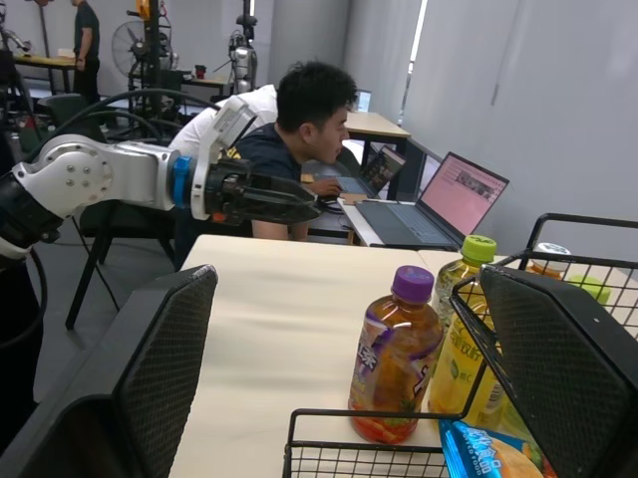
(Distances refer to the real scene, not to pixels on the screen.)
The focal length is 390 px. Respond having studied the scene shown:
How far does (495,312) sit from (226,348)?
0.38m

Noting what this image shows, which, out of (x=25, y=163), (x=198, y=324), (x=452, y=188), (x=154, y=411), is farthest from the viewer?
(x=452, y=188)

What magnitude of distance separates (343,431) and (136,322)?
1.053ft

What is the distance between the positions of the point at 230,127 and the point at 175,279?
28.8cm

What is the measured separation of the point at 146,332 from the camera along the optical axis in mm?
65

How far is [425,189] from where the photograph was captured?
4.184ft

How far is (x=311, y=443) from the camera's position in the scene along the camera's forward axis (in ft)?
0.85

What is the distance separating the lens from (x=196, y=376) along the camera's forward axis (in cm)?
8.6

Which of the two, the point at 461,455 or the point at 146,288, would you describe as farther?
the point at 461,455

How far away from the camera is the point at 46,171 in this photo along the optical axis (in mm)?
314

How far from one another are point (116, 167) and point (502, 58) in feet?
4.25

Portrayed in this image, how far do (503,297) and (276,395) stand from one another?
324mm

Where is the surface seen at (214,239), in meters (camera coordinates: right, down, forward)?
(-0.187, -0.002, 0.682)

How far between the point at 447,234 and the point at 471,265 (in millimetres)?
758

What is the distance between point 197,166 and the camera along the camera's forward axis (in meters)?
0.35

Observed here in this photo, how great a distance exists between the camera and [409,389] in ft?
1.02

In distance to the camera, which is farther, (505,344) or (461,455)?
(461,455)

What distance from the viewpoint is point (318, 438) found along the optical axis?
13.10 inches

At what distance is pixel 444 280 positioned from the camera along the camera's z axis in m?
0.39

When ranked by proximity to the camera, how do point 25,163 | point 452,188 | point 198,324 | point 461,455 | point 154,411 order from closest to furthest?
point 154,411 → point 198,324 → point 461,455 → point 25,163 → point 452,188

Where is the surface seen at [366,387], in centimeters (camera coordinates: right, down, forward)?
(3.7, 12.3, 32.6)

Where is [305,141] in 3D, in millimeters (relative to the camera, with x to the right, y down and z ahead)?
(-39, -236, 932)

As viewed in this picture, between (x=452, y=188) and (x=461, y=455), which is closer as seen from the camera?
(x=461, y=455)
